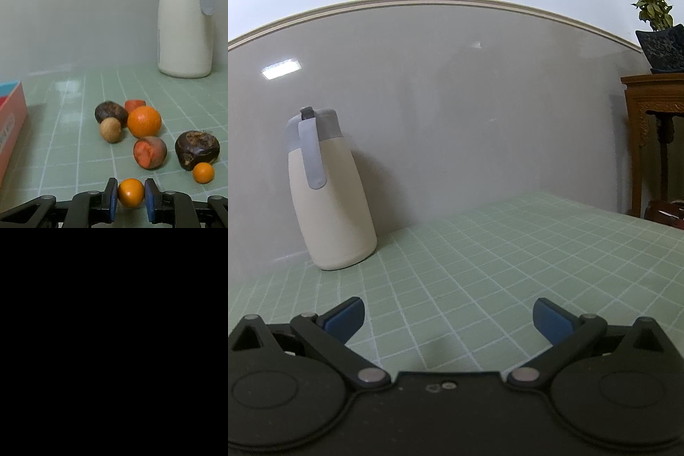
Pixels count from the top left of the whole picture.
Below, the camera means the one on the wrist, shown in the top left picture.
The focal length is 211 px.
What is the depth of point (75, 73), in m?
0.509
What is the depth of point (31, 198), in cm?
17.1
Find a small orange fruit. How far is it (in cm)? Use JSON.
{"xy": [130, 192], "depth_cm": 14.3}
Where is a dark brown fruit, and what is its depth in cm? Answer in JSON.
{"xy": [198, 149], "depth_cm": 18.6}
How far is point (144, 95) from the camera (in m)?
0.362
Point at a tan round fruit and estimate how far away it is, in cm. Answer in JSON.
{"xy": [110, 130], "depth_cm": 23.1}
